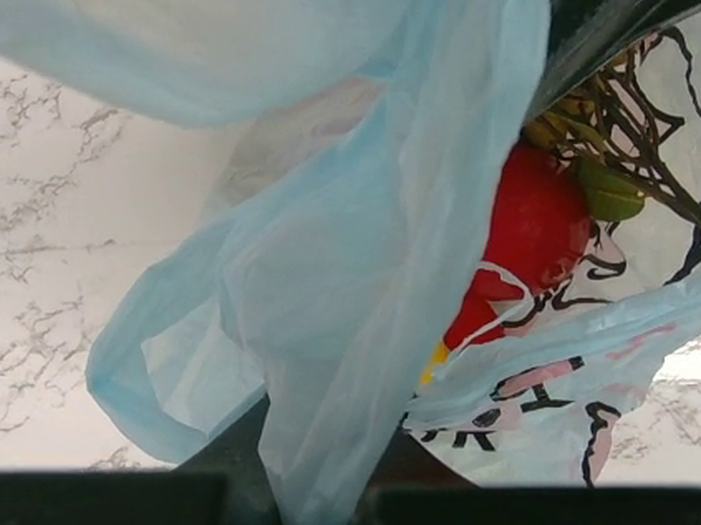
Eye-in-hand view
The distance between the lens and pixel (546, 7) is 3.3 inches.
Pixel (121, 178) lies at roughly 15.4 inches from the camera.
A string stretched from pixel (141, 217) to pixel (73, 305) would measure 2.9 inches.
Looking through the camera, pixel (449, 443) is about 6.1 inches away.
In this image, the depth of pixel (73, 305) is roughly 16.0 inches.
